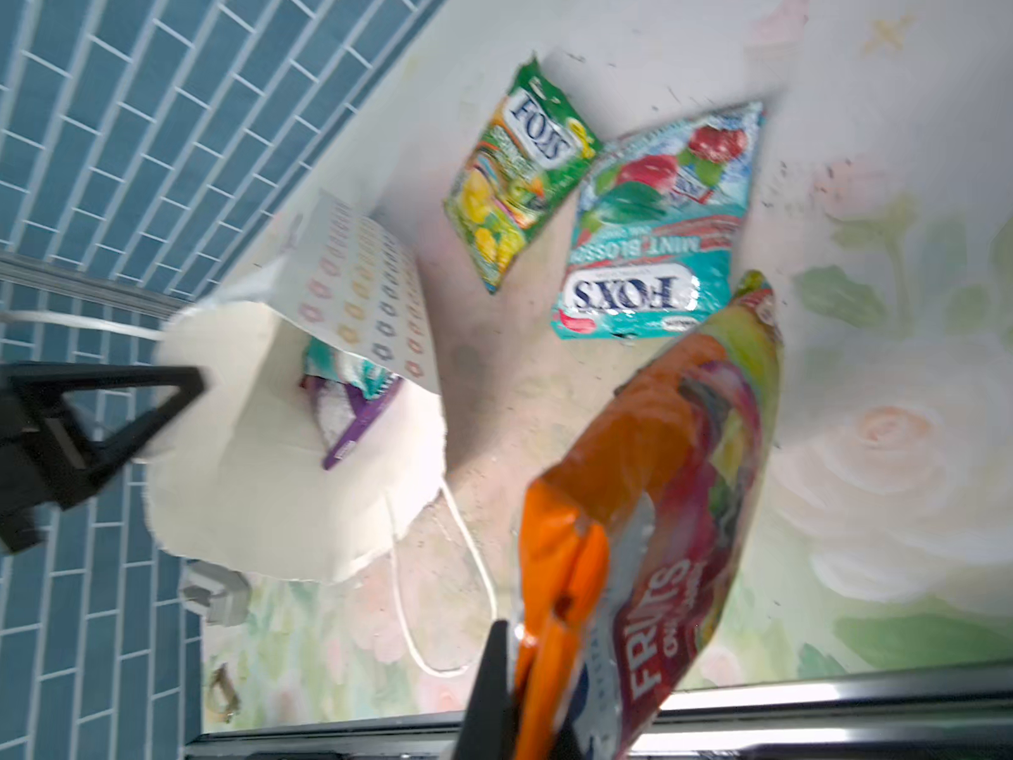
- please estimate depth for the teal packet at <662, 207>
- Roughly 29.0 cm.
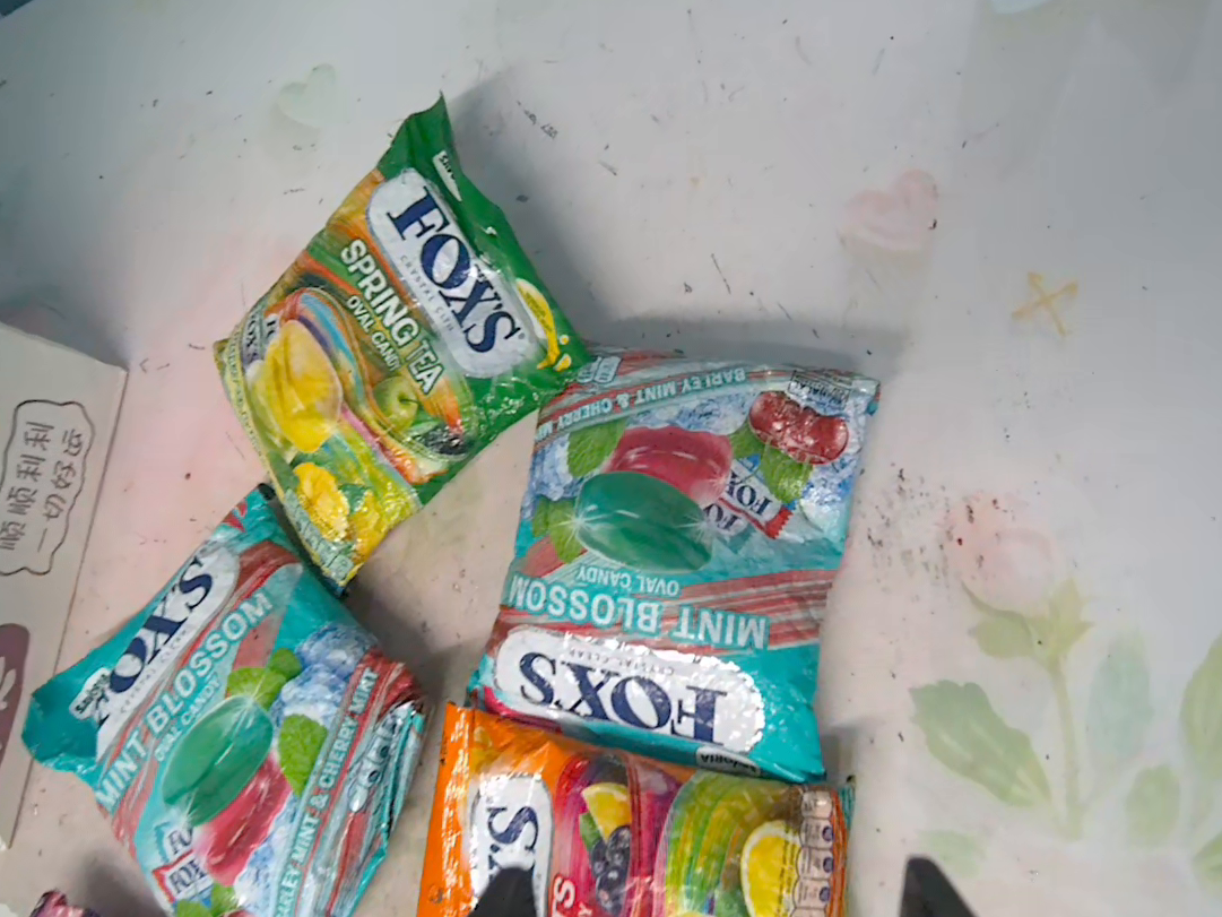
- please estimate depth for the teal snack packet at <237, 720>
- Roughly 28.8 cm.
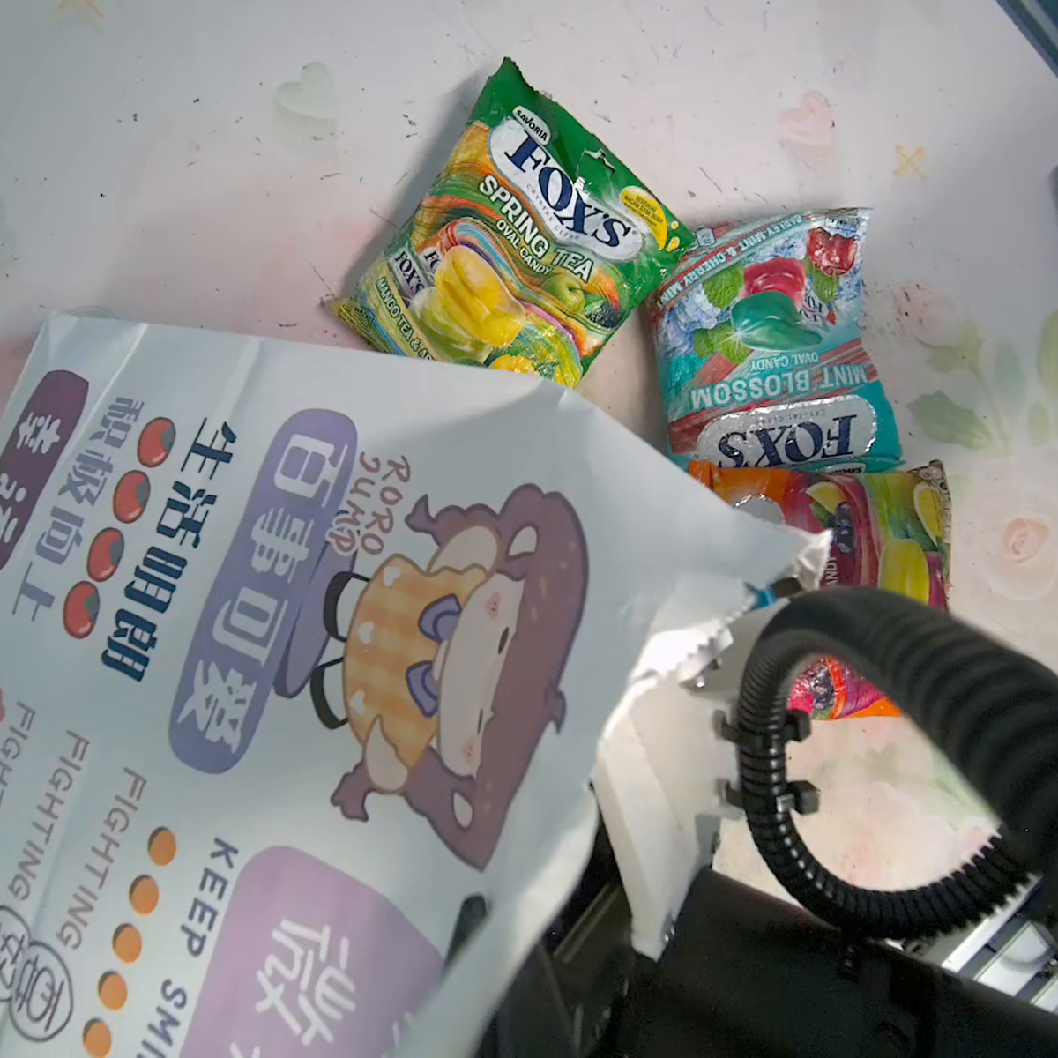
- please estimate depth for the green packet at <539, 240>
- Roughly 29.7 cm.
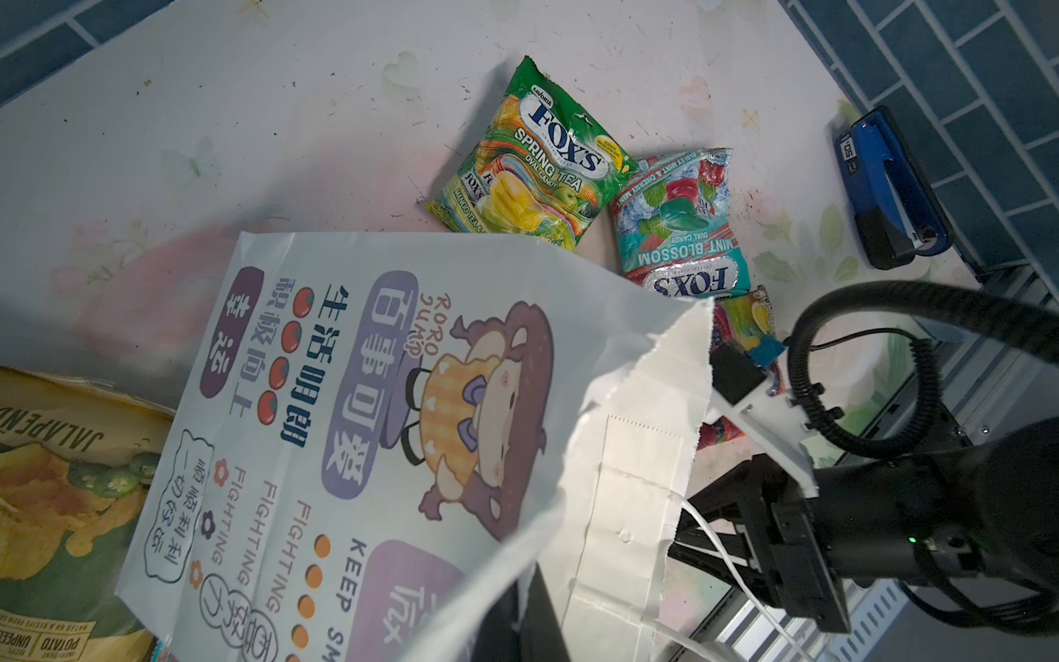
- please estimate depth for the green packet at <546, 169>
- Roughly 32.0 cm.
